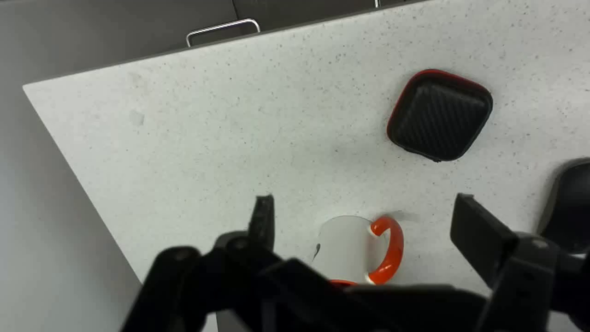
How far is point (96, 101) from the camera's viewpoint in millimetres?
396

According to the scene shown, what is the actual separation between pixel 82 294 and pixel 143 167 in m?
0.29

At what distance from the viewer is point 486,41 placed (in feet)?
0.89

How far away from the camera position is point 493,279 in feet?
0.42

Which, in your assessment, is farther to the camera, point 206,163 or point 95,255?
point 95,255

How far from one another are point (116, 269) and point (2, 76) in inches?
13.73

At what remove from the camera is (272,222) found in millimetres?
152

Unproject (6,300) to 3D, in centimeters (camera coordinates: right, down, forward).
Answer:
(-39.6, 18.1, 46.2)

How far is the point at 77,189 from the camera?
0.54 m

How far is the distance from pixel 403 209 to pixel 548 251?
0.27 metres

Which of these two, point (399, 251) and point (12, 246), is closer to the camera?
point (399, 251)

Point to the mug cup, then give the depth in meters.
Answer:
(346, 245), 0.356 meters

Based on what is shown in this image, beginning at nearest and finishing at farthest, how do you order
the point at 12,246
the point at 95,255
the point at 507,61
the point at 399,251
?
the point at 507,61, the point at 399,251, the point at 12,246, the point at 95,255

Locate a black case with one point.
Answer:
(440, 118)

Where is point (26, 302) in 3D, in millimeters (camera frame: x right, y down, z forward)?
(-386, 194, 485)

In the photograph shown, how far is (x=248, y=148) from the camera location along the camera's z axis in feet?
1.25

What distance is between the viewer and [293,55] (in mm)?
314

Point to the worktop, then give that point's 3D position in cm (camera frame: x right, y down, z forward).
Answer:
[207,152], at (-10.5, -1.8, 39.8)

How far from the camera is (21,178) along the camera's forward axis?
471mm

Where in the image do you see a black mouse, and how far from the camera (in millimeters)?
(569, 207), 315 millimeters

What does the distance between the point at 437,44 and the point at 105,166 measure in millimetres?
420
